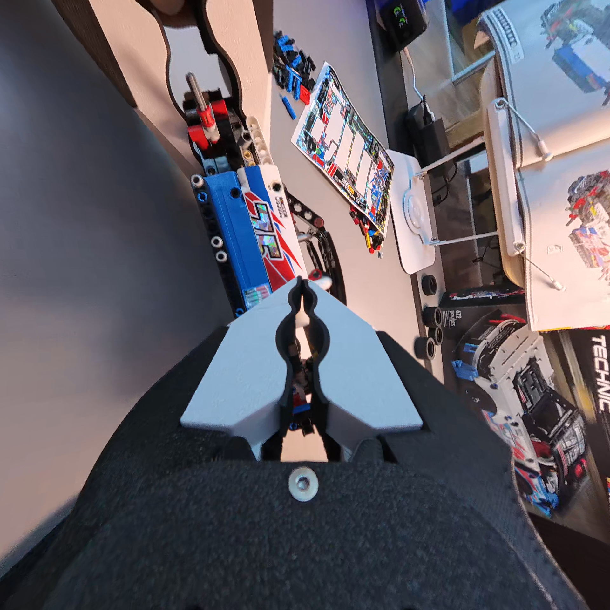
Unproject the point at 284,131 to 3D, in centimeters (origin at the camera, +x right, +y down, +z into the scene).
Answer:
(-2.4, -20.2, 29.8)

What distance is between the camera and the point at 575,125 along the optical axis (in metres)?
0.309

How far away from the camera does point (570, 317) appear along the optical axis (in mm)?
383

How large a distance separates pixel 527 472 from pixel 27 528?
667 millimetres

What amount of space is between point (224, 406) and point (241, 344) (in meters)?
0.024

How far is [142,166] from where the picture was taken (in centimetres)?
19.5

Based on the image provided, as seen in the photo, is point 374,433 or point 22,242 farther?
point 22,242

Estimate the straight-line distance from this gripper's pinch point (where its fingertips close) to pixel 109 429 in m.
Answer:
0.165

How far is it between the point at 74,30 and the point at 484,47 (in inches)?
246.36

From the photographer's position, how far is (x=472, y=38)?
368.5cm

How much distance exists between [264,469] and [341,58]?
1.722ft

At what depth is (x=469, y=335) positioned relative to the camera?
1.725 ft

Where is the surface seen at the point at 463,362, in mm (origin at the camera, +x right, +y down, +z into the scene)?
(331, 121, 536)

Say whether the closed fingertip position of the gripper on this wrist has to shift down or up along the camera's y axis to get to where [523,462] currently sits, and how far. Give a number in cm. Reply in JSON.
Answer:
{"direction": "down", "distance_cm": 30.2}

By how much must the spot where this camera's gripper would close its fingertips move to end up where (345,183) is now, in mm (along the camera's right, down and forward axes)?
(57, -156, 208)

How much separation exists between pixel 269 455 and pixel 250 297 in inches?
7.19

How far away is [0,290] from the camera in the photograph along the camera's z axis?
0.470 feet

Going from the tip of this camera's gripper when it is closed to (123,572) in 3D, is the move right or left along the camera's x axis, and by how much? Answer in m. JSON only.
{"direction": "left", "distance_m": 0.028}

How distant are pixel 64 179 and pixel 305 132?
0.256 metres

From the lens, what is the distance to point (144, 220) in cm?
19.4

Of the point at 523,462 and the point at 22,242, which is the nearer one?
the point at 22,242

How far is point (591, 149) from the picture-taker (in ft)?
1.046

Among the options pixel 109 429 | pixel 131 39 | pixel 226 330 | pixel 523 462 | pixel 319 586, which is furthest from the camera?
pixel 523 462

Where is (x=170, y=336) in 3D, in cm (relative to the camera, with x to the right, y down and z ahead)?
(-10.5, 2.5, 20.1)

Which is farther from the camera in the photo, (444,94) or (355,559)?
(444,94)

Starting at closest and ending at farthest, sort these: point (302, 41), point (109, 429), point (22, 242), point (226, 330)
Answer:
point (226, 330), point (22, 242), point (109, 429), point (302, 41)

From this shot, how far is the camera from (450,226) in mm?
2762
